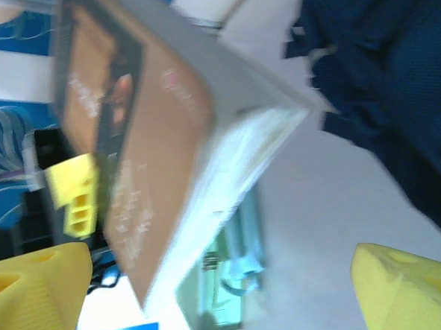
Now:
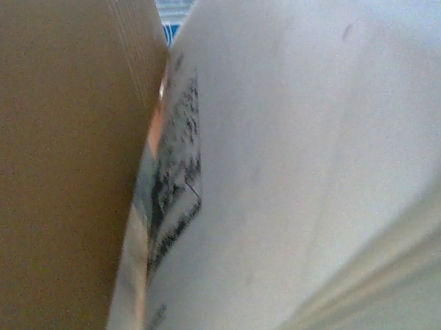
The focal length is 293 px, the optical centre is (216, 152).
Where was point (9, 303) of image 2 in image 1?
on the gripper
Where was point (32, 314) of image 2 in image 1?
on the gripper
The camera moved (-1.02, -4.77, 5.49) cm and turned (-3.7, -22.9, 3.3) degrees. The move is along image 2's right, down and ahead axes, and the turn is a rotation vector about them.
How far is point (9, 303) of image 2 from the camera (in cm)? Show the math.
Same point in image 1: it moves with the camera, so can't triangulate
Depth ≈ 5.2 cm
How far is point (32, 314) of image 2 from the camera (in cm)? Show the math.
Same point in image 1: it moves with the camera, so can't triangulate
Depth ≈ 5.8 cm
